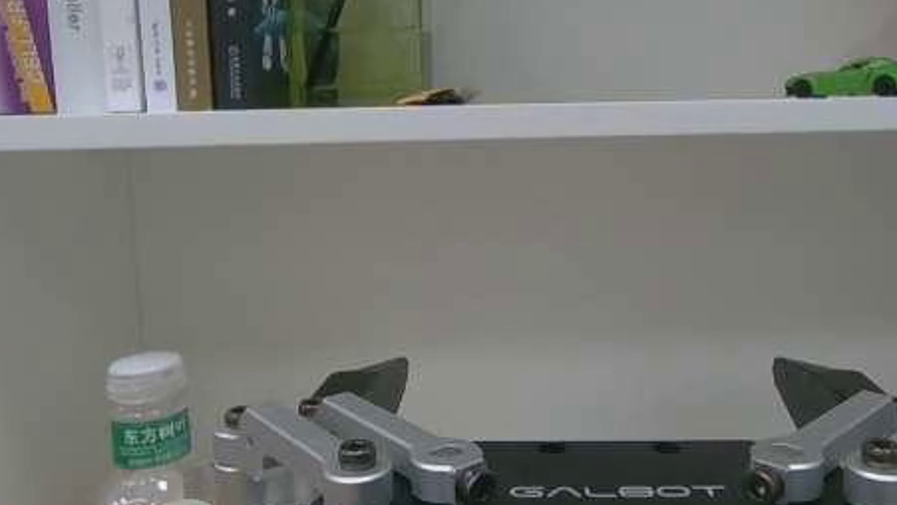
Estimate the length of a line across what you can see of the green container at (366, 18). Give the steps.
Real size: about 9.0 cm
Opposite edges: (288, 21), (426, 17)
Apparent size = sqrt((426 - 288)^2 + (21 - 17)^2) = 138 px
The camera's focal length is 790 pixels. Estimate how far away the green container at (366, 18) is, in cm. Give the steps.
Distance = focal length * real size / apparent size = 790 * 9.0 / 138 = 51.5 cm
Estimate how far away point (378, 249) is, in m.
0.660
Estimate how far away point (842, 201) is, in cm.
68.3
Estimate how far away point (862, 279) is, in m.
0.692
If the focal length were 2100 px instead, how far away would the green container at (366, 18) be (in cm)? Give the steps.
Distance = focal length * real size / apparent size = 2100 * 9.0 / 138 = 137.0 cm
